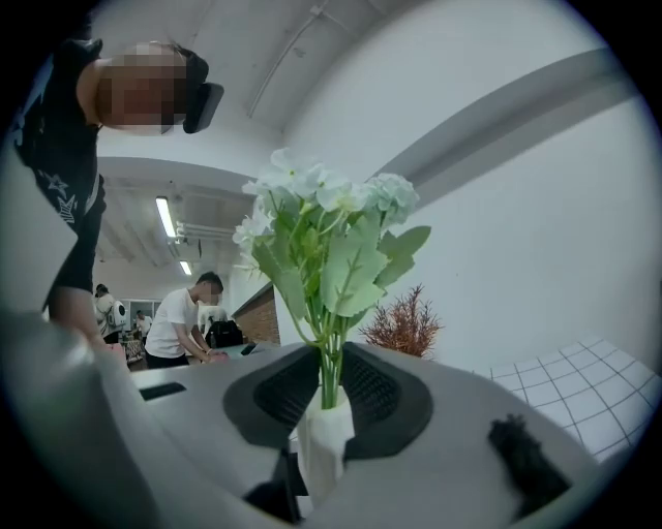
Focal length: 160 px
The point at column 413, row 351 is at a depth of 34.8 cm.
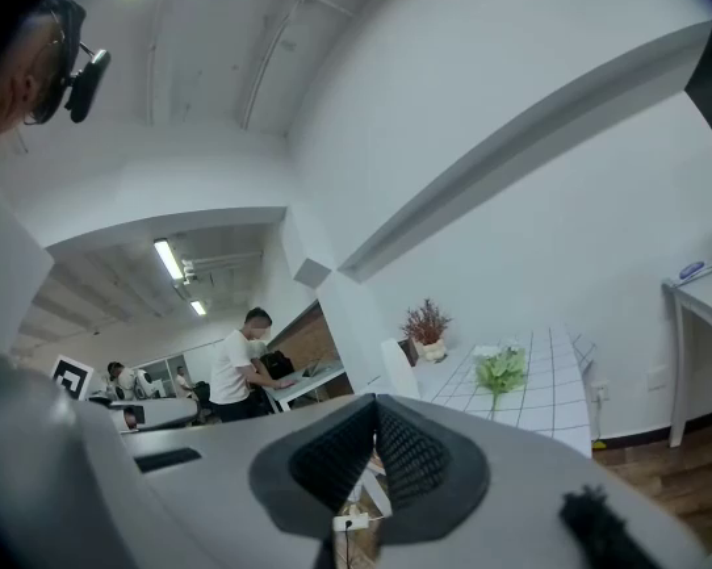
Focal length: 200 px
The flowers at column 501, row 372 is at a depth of 36.8 cm.
